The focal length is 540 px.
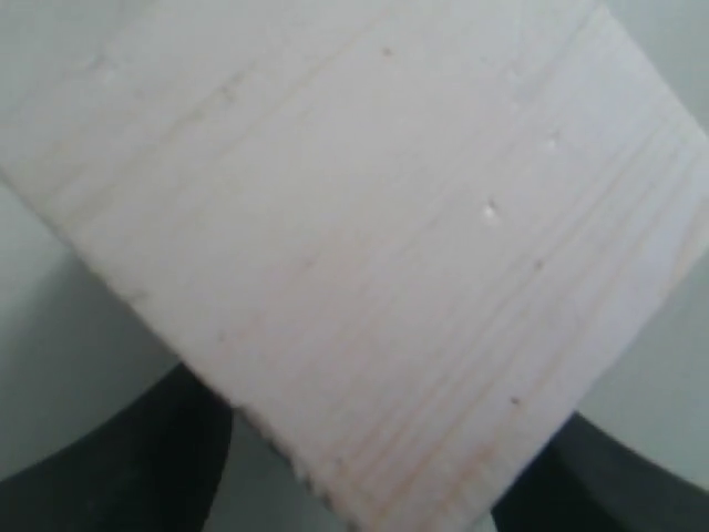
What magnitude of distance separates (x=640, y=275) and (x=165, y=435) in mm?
72

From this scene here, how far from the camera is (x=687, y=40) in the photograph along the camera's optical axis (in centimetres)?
18.4

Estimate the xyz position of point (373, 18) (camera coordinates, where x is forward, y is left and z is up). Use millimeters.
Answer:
(74, -3, 30)

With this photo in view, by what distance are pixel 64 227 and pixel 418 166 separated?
0.044 m

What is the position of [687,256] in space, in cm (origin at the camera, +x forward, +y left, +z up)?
(7.9, -4.8, -0.2)

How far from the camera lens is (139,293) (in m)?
0.065

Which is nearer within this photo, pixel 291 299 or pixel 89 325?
pixel 291 299

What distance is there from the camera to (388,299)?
7.1cm

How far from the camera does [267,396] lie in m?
0.067

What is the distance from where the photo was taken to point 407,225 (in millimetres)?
72

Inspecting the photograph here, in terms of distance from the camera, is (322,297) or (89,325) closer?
(322,297)

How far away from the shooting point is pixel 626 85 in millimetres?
80

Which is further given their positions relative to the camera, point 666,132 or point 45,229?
point 45,229

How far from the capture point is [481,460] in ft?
0.233

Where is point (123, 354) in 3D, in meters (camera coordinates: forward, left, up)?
(0.140, 0.058, -0.029)

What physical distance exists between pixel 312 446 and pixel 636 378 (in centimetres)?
14.3

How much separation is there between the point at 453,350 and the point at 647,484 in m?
0.029

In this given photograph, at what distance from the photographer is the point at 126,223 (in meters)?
0.066

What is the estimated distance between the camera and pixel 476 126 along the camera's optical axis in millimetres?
75

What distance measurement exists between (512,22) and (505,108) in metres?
0.012
